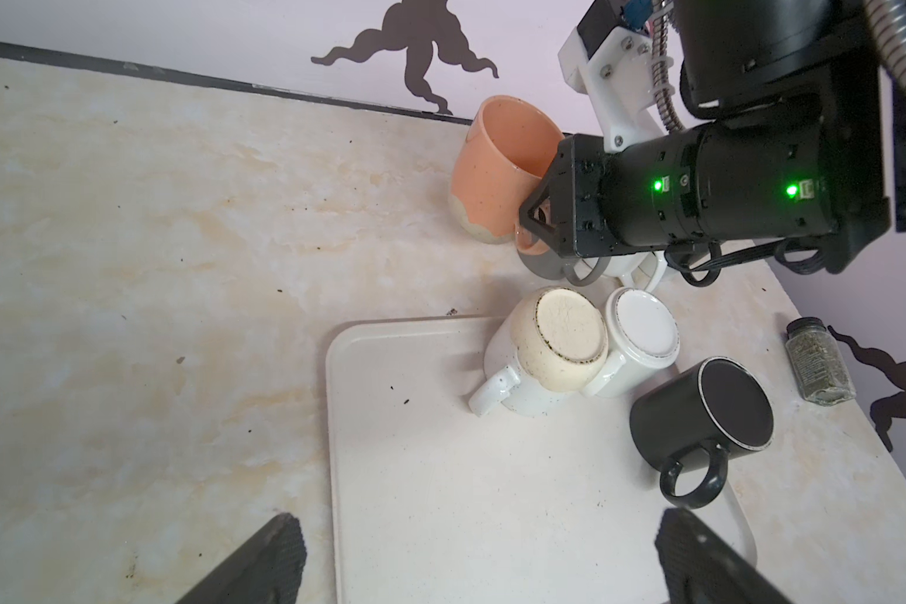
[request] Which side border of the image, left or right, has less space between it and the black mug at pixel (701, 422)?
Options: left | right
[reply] right
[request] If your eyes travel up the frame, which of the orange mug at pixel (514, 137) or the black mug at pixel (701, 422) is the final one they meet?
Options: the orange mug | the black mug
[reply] the orange mug
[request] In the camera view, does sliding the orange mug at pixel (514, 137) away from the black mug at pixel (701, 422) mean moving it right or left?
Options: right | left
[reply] left
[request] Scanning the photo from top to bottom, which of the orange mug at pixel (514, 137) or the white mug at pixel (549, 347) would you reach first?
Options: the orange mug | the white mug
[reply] the orange mug
